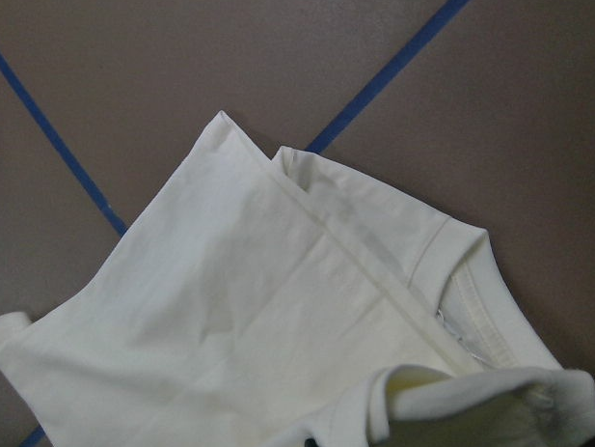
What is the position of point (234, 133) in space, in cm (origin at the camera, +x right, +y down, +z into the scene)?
(-4.4, -6.4, 31.7)

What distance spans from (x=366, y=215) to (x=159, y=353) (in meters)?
0.184

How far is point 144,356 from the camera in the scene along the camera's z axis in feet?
1.099

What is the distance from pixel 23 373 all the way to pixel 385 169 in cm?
34.4

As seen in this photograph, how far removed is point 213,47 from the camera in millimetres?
333

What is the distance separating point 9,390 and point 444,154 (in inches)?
15.83

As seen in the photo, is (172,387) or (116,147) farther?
(116,147)

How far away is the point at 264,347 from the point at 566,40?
263 millimetres

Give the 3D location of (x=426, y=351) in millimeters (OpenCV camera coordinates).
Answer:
(78, 77, 268)

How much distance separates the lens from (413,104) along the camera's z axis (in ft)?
0.922

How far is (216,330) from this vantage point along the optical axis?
0.314 metres

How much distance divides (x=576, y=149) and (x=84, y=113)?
0.359 meters

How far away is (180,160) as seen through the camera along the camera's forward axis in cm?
33.6

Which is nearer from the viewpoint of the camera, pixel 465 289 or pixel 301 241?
pixel 465 289

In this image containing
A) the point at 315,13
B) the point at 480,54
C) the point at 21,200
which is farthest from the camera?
the point at 21,200

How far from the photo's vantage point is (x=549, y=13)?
0.259 metres

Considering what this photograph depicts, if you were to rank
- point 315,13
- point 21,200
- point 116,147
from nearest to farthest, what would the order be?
point 315,13, point 116,147, point 21,200

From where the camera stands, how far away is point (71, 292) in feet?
1.200

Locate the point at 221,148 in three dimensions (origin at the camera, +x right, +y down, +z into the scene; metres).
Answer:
(-0.055, -0.054, 0.320)

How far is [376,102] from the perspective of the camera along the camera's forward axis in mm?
289

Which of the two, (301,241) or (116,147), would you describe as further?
(116,147)

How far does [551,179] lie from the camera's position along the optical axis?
0.829 feet

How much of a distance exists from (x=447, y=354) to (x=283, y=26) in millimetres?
244
